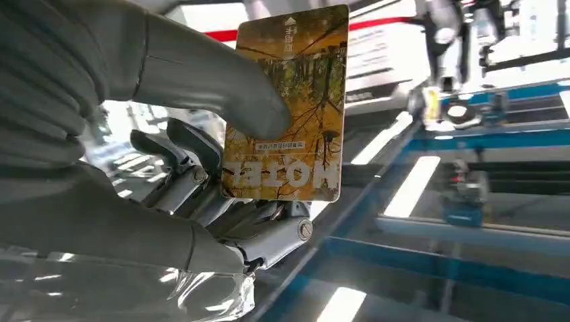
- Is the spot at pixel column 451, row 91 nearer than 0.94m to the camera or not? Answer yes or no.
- No
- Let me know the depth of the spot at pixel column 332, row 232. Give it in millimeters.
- Around 2707mm
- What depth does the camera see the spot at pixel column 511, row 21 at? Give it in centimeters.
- Around 319.5cm
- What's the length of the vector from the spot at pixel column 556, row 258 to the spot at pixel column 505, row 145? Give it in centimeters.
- Around 210.3cm
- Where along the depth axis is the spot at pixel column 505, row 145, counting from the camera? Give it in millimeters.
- Around 3571mm
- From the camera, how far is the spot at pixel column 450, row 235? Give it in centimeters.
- Around 228.2cm
